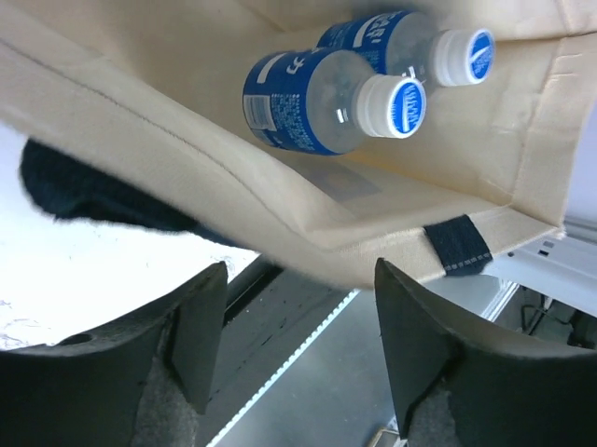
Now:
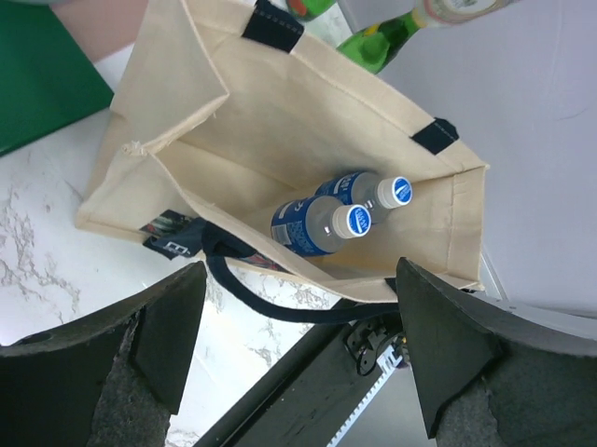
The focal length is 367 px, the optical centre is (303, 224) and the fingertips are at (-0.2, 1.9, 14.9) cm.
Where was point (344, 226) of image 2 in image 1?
[379, 116]
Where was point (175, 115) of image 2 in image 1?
out of view
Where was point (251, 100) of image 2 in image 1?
out of view
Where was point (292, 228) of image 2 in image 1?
[280, 105]
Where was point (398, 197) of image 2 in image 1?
[472, 70]
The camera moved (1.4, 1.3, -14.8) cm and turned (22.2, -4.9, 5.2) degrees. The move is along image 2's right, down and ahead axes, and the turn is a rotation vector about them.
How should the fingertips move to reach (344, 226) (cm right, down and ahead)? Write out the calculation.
Match in image 1: (379, 116)
Lens distortion: small
Corrected for the turn = (379, 116) rotated by (-22.2, 4.9, -5.2) degrees = (405, 253)
Shift in x = 405 − 344 = 61 px
Pixels from centre = 405 − 303 = 102 px
Depth = (focal length × move right − pixels from centre × move ahead) ÷ shift = (367 × 1.4 − 102 × (-14.8)) ÷ 61 = (513.8 − (-1509.6)) ÷ 61 = 2023.4 ÷ 61 = 33.2 cm
Right of the camera = (x − centre x) × depth ÷ focal length = (344 − 303) × 33.2 ÷ 367 = 3.7 cm
Down from the camera = (y − centre y) × depth ÷ focal length = (226 − 224) × 33.2 ÷ 367 = 0.2 cm
From the fingertips = (right, down, depth) − fingertips = (3.7, 0.2, 33.2) − (-0.2, 1.9, 14.9) = (3.9, -1.7, 18.3) cm
Between the fingers? no
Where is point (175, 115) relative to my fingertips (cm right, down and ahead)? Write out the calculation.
Match in image 1: out of view, so can't triangulate
Depth by eye ≈ 27.6 cm
Right of the camera = (x − centre x) × depth ÷ focal length = (175 − 303) × 27.6 ÷ 367 = -9.6 cm
Down from the camera = (y − centre y) × depth ÷ focal length = (115 − 224) × 27.6 ÷ 367 = -8.2 cm
From the fingertips = (right, down, depth) − fingertips = (-9.6, -8.2, 27.6) − (-0.2, 1.9, 14.9) = (-9.4, -10.1, 12.7) cm
Between the fingers? no
